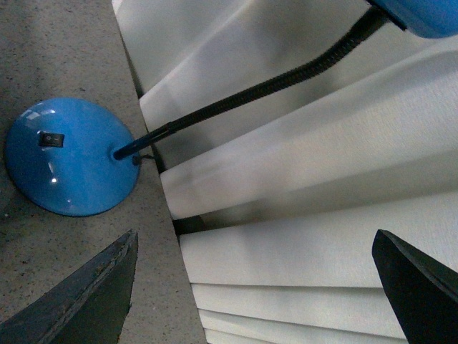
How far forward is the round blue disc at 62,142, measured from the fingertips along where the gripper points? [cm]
19.7 centimeters.
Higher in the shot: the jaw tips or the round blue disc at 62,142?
The round blue disc at 62,142.
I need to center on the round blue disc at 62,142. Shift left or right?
Left.
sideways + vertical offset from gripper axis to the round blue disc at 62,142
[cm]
18.4 centimeters left, 4.9 centimeters down.
